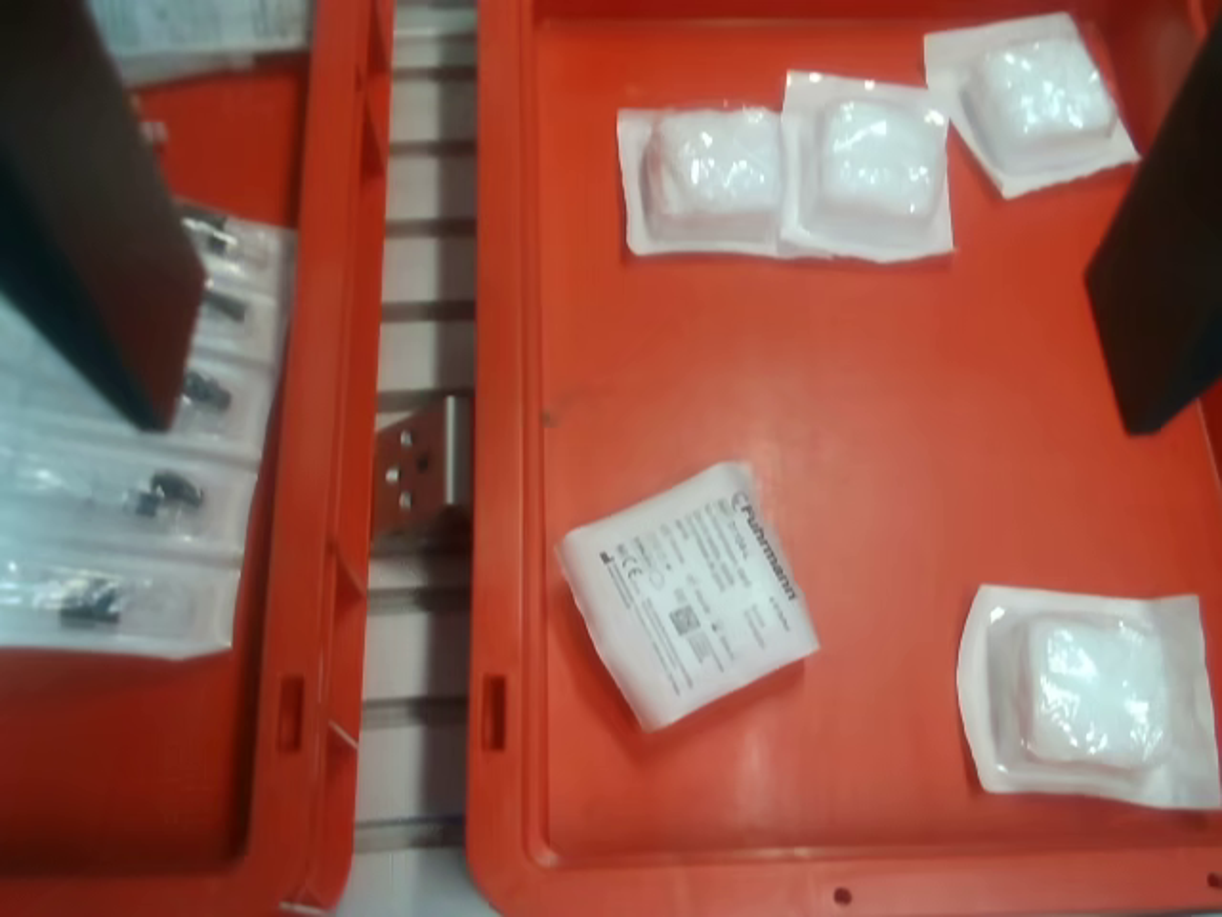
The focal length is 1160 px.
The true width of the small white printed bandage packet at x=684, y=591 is 7.1 cm.
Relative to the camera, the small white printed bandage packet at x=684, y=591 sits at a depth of 38.7 cm.
